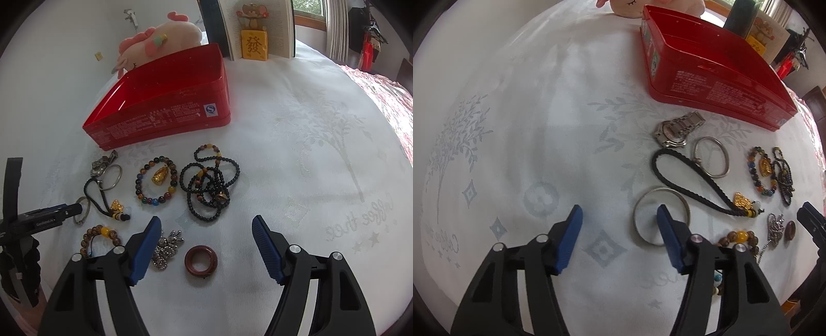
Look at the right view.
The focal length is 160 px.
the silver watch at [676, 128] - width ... 28 mm
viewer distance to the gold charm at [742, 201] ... 126 mm
